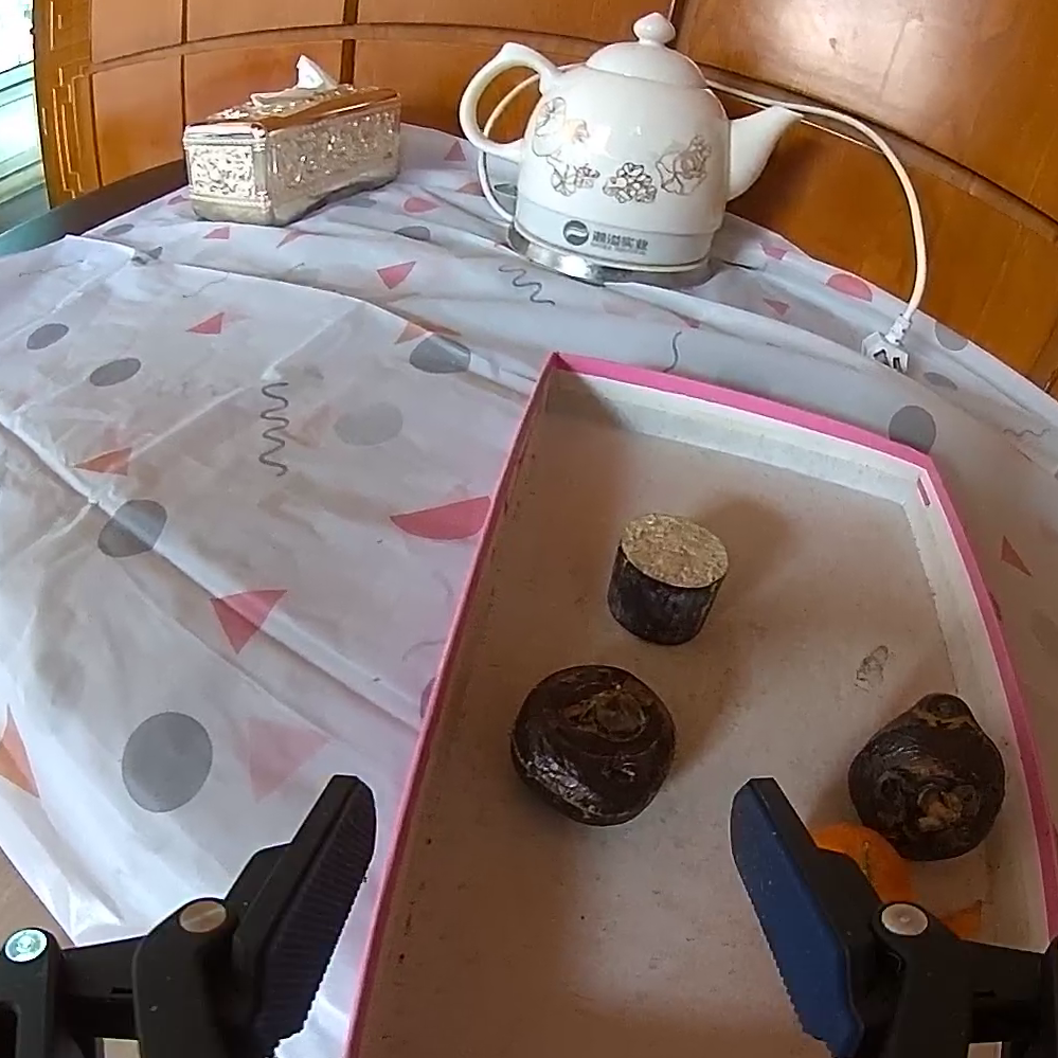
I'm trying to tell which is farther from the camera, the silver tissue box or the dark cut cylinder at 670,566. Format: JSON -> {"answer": "silver tissue box"}
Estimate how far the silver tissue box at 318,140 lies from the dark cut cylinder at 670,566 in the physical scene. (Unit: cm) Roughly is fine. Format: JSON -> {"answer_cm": 46}
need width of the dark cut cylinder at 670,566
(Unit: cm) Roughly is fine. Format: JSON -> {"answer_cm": 3}
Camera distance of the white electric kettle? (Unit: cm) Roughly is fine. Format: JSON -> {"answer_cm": 32}
